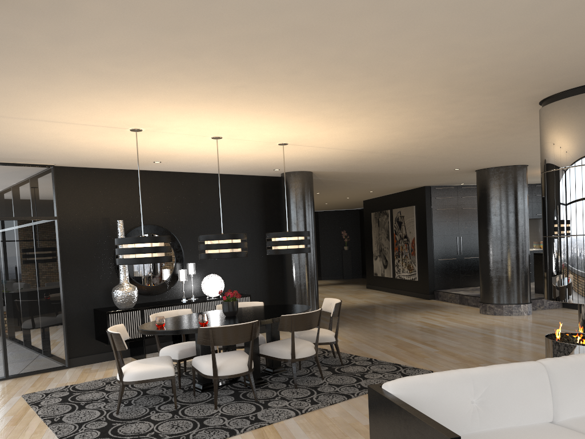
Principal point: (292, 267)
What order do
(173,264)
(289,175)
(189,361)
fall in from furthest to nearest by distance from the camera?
1. (289,175)
2. (173,264)
3. (189,361)

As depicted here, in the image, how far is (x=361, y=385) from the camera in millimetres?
5280

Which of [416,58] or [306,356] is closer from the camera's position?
[416,58]

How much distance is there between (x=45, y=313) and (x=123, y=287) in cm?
106

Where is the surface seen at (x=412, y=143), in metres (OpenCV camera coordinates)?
(1.53, -1.59, 6.44)

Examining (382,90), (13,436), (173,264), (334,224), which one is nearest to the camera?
(382,90)

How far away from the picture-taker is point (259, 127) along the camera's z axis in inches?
203

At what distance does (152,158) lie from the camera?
258 inches

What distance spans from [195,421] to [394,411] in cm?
249

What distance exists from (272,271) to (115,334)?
4478mm

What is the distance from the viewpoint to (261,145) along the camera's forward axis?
6085 millimetres

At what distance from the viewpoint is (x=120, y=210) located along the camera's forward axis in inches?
287

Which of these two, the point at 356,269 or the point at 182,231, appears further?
the point at 356,269

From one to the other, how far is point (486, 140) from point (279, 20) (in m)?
4.60

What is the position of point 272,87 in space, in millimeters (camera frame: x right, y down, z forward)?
(-154, -1374, 3837)

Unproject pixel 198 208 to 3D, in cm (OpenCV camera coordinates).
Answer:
(-150, -94, 803)

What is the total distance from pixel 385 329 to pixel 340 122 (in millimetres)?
4397

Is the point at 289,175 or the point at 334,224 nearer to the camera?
the point at 289,175

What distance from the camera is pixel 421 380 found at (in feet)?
8.75

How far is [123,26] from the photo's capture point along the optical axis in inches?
105

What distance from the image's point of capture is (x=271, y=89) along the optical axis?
3894mm

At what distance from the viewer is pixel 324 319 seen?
32.8ft

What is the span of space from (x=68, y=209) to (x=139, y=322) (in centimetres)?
181
